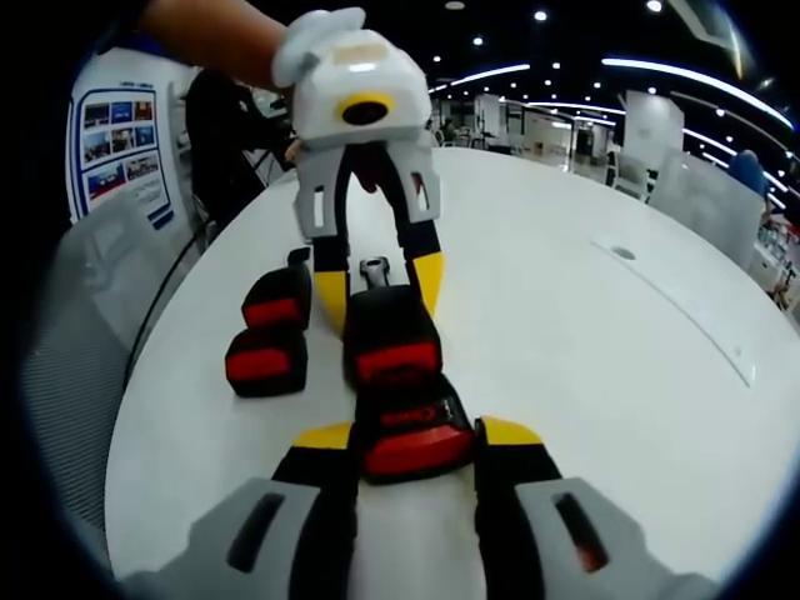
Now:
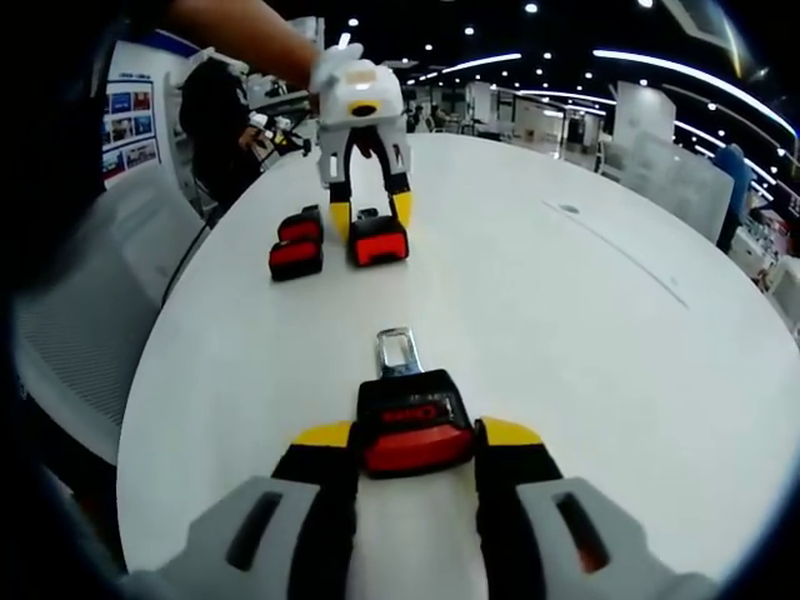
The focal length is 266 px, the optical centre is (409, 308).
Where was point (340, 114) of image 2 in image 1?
[324, 119]
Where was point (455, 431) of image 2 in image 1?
on the gripper
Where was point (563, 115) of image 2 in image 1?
[571, 127]
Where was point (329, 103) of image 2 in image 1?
[303, 98]
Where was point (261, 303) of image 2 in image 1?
[226, 433]
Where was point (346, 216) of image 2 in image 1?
[342, 291]
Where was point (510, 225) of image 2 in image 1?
[569, 290]
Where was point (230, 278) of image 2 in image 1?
[192, 368]
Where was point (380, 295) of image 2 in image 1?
hidden
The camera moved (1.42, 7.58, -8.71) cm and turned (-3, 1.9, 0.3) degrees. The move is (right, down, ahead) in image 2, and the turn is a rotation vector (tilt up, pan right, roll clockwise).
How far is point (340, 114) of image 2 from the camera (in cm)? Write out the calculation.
Match in image 1: (324, 119)
Lens distortion: too large to triangulate
Depth by eye ≈ 18.0 cm
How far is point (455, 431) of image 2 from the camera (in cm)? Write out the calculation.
Match in image 1: it moves with the camera, so can't triangulate
Depth by eye ≈ 10.0 cm
